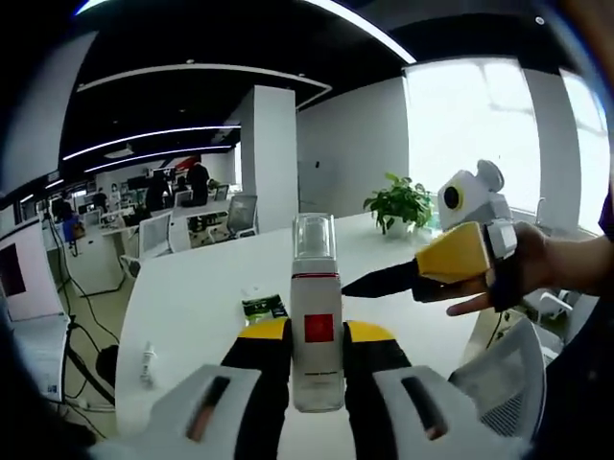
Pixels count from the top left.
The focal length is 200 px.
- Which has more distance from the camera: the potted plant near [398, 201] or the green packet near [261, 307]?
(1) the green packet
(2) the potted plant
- 2
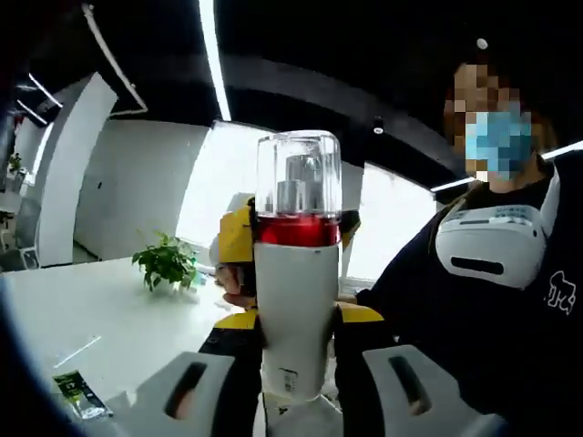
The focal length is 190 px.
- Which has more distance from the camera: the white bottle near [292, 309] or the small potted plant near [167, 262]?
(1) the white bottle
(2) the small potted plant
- 2
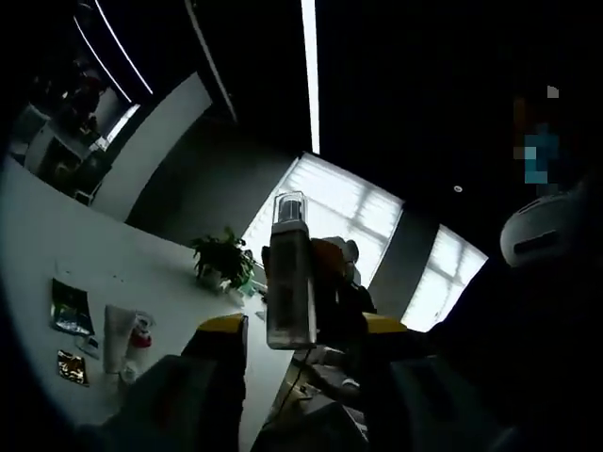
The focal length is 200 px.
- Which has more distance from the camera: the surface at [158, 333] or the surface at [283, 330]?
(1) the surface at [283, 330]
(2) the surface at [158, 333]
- 2
